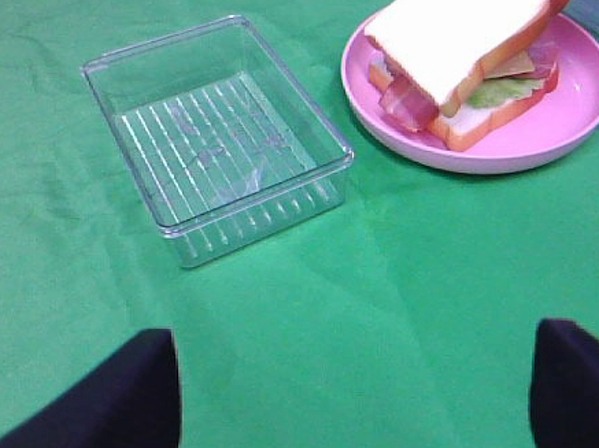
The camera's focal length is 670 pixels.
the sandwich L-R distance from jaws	Right 8.3 centimeters
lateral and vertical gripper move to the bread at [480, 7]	Right 9.5 centimeters / up 2.6 centimeters
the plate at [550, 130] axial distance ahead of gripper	39.7 centimeters
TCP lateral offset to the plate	Right 15.8 centimeters
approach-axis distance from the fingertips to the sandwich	35.9 centimeters
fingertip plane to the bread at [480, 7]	38.1 centimeters
